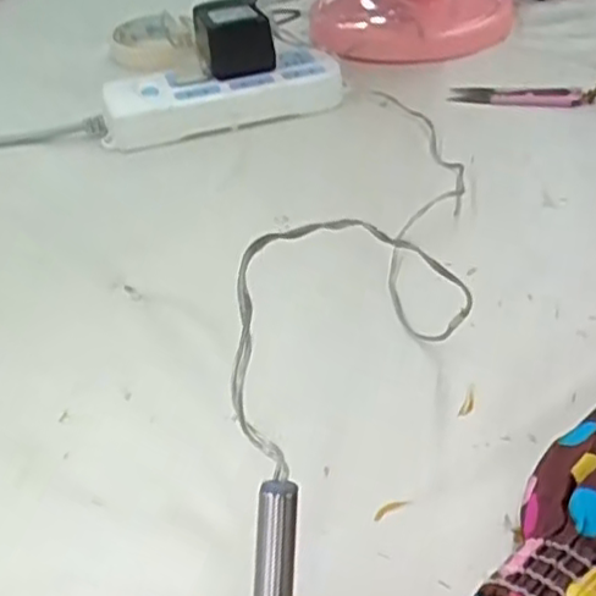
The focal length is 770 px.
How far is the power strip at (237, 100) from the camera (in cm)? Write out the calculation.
Edges: (103, 119), (341, 74)
Actual size ~ 19.1 cm
Size in pixels = sqrt((341 - 103)**2 + (119 - 74)**2) = 242 px
Depth = focal length * actual size / size in pixels = 770 * 19.1 / 242 = 60.8 cm
